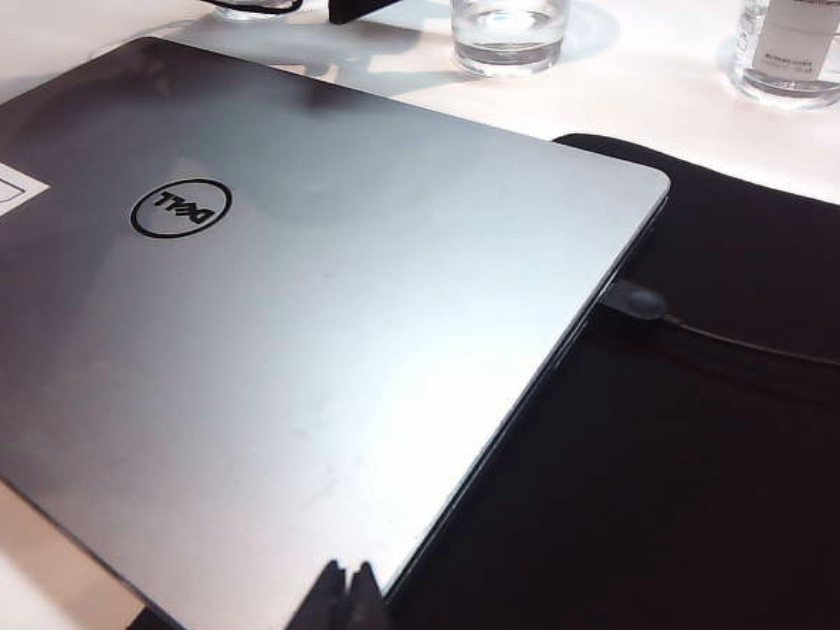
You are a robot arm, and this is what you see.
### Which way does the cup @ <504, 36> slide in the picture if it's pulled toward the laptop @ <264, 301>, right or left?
left

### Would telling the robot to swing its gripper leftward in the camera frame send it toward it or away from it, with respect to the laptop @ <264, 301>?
toward it

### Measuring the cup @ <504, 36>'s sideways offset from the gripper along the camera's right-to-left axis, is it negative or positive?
negative

